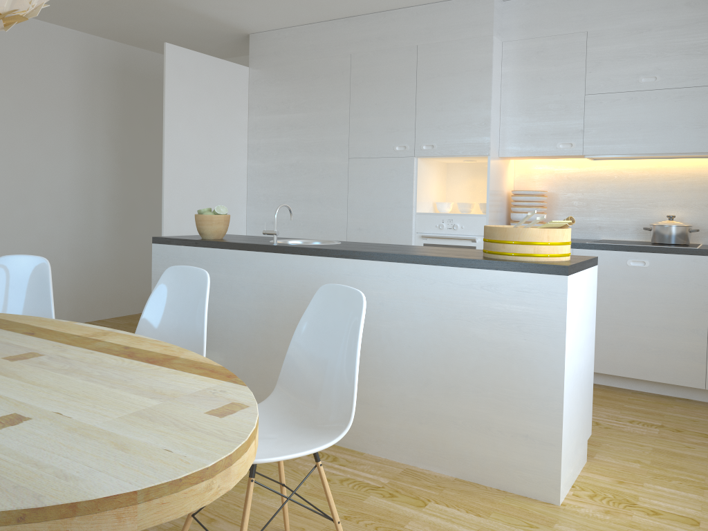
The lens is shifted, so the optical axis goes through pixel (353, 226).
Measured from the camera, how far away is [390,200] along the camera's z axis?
4.83 meters

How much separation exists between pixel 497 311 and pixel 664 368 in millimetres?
1943

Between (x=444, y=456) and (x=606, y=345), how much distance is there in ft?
6.06

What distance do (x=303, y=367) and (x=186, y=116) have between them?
3426 millimetres

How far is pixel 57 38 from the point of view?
544 cm

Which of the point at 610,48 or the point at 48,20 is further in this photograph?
the point at 48,20

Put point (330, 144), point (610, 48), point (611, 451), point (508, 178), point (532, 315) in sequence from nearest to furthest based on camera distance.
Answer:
point (532, 315)
point (611, 451)
point (610, 48)
point (508, 178)
point (330, 144)

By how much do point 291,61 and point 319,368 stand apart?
12.6 ft

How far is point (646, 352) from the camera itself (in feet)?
12.7

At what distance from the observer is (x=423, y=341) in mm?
2711

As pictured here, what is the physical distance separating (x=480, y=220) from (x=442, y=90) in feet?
3.33

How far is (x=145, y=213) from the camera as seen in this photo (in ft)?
20.8

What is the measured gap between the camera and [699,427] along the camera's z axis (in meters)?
3.33

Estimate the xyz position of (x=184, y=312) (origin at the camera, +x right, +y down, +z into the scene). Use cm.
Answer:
(-68, 34, 247)

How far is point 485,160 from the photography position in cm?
477

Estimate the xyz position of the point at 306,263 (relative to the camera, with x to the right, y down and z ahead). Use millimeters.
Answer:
(-236, 180, 3045)

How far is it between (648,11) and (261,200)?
3.37 metres

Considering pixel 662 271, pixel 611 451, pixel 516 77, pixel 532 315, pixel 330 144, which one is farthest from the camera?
pixel 330 144

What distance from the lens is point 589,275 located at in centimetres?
273

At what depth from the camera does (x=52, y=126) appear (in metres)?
5.44

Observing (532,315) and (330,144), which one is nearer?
(532,315)

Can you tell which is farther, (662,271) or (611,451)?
(662,271)

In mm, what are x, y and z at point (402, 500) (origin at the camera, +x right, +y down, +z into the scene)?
(193, 1085, 2423)
